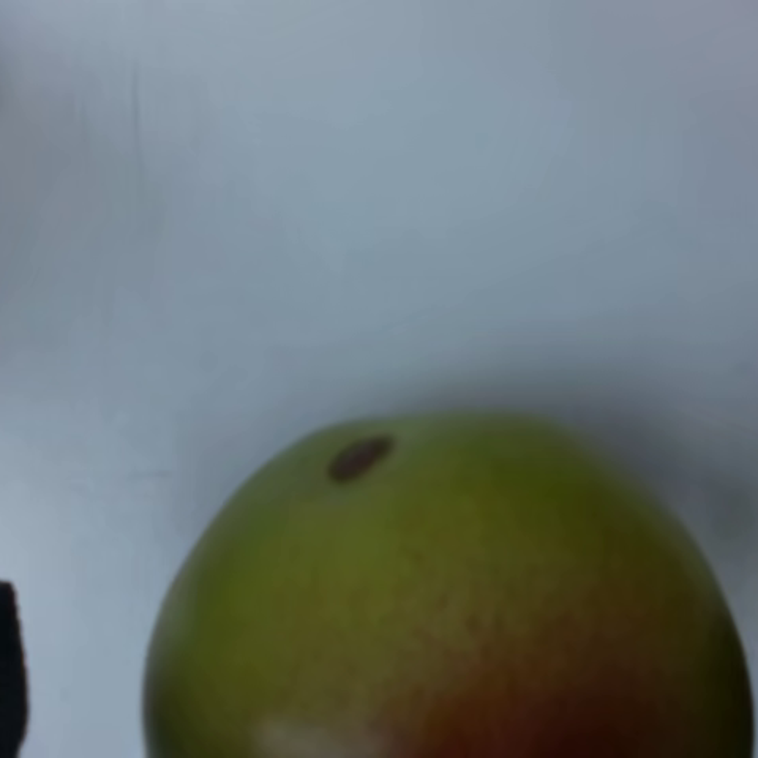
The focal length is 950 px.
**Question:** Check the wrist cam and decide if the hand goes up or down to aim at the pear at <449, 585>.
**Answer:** up

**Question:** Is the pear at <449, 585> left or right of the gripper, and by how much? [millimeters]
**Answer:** right 3 mm

